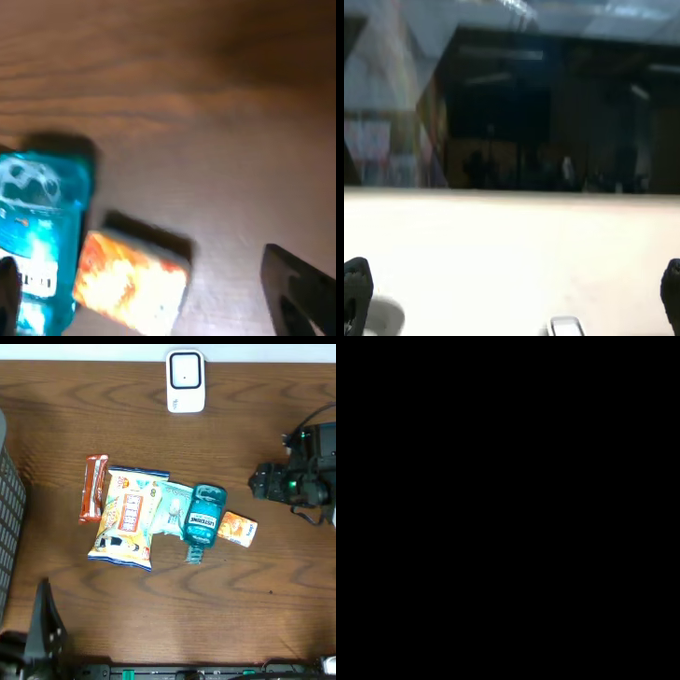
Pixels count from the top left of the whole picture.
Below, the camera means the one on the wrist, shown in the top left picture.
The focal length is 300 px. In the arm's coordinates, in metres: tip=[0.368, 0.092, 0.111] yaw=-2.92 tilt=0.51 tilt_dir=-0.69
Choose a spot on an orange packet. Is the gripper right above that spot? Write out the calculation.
Orange packet: pixel (130, 275)
Spot straight below the gripper: (189, 213)
Gap right in the picture ≈ -0.032 m
Gap up in the picture ≈ -0.036 m
Picture right, in the arm's axes = (cos(yaw), sin(yaw)) = (cos(-2.92), sin(-2.92)) = (-0.976, -0.220)
Picture up, in the arm's axes = (-sin(yaw), cos(yaw)) = (0.220, -0.976)
Move = gap right · picture right + gap up · picture up = -0.032 · (-0.976, -0.220) + (-0.036) · (0.220, -0.976) = (0.023, 0.042) m
New position = tip + move = (0.368, 0.092) + (0.023, 0.042) = (0.391, 0.134) m
Distance to move = √(0.023² + 0.042²) = 0.048 m
Lined up (within 0.02 m)? 0.048 ≥ 0.02, so no
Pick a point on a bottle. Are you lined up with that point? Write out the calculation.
Bottle: pixel (38, 237)
Spot straight below the gripper: (189, 213)
Gap right in the picture ≈ -0.094 m
Gap up in the picture ≈ -0.016 m
Picture right, in the arm's axes = (cos(yaw), sin(yaw)) = (cos(-2.92), sin(-2.92)) = (-0.976, -0.220)
Picture up, in the arm's axes = (-sin(yaw), cos(yaw)) = (0.220, -0.976)
Move = gap right · picture right + gap up · picture up = -0.094 · (-0.976, -0.220) + (-0.016) · (0.220, -0.976) = (0.088, 0.036) m
New position = tip + move = (0.368, 0.092) + (0.088, 0.036) = (0.456, 0.128) m
Distance to move = √(0.088² + 0.036²) = 0.095 m
Lined up (within 0.02 m)? 0.095 ≥ 0.02, so no
